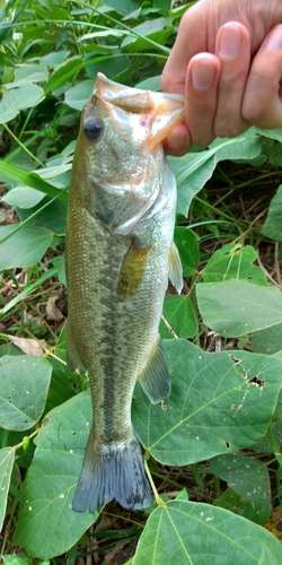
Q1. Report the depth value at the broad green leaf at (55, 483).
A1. 463 mm

